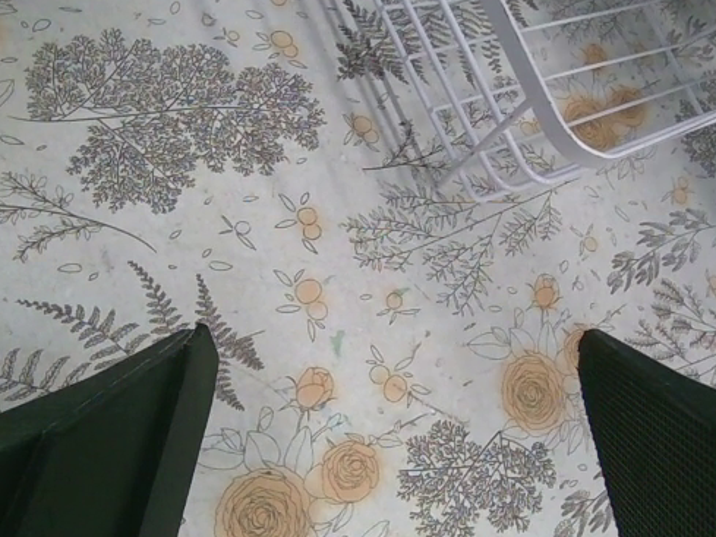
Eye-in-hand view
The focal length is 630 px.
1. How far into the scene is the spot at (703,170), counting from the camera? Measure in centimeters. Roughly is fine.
41 centimeters from the camera.
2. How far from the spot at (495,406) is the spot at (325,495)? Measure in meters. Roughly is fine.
Roughly 0.10 meters.
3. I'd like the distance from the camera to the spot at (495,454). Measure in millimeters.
It's about 306 millimeters away.
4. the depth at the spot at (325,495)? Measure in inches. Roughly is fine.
Somewhere near 11 inches.
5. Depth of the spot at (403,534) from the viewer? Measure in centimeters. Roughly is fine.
Its depth is about 28 centimeters.
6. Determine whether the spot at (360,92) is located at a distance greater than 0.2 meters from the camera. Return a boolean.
true
